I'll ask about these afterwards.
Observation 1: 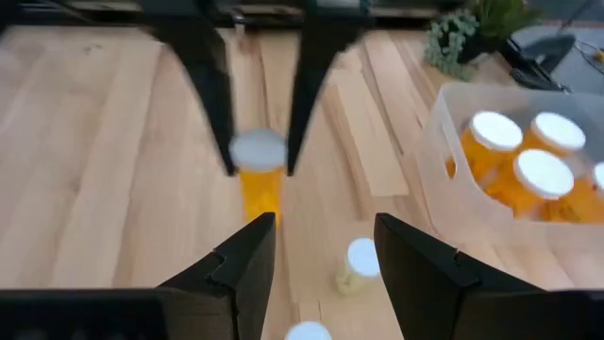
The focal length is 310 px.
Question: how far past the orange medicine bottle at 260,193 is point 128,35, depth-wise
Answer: 10.3 inches.

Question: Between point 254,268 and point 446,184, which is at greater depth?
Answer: point 446,184

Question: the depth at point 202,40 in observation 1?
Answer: I'd say 4.7 inches.

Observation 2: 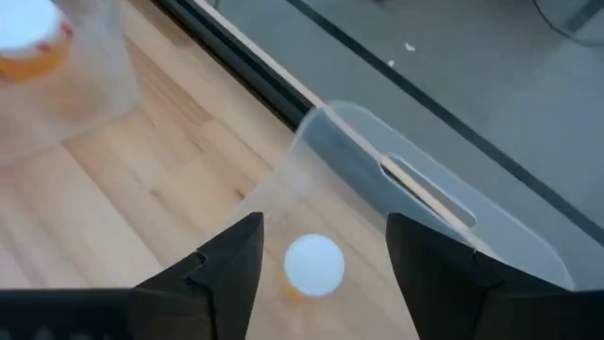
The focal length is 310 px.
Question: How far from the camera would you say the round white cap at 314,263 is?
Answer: Roughly 4.9 inches from the viewpoint.

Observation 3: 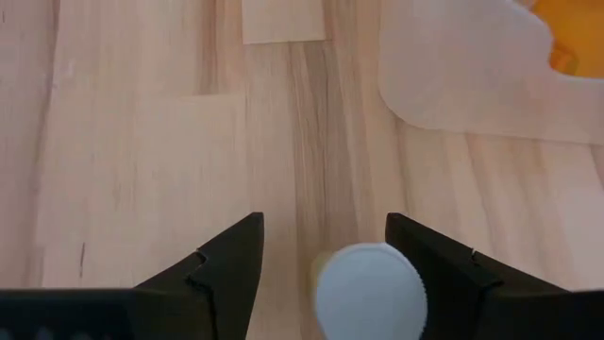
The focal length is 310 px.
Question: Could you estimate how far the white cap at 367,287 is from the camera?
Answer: Around 2.7 inches.

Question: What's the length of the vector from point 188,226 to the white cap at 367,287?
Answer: Approximately 3.5 inches.

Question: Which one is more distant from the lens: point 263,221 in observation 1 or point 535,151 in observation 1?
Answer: Looks like point 535,151 in observation 1.

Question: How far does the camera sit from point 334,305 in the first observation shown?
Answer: Estimated at 9.5 inches.

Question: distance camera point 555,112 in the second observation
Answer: It's 59.8 inches away.

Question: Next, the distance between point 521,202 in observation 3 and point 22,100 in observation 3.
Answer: About 9.2 inches.

